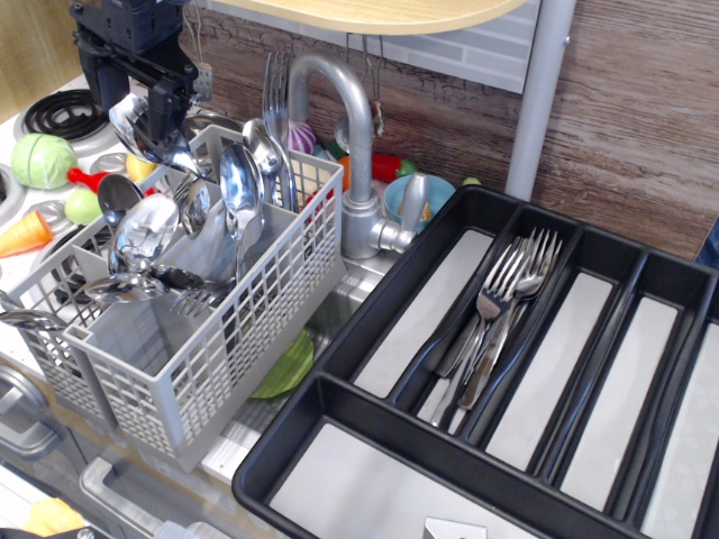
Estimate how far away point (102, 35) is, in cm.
44.7
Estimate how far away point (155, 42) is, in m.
0.448
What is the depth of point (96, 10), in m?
0.461
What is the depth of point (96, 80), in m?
0.476
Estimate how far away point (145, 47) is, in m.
0.442
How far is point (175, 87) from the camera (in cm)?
45.4
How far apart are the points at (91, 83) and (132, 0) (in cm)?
9.7
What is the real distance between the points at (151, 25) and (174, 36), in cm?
2.5
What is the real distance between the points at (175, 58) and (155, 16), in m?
0.028
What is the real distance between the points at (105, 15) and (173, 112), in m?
0.079
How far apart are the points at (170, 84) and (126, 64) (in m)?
0.038
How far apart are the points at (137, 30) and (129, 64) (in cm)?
4.0
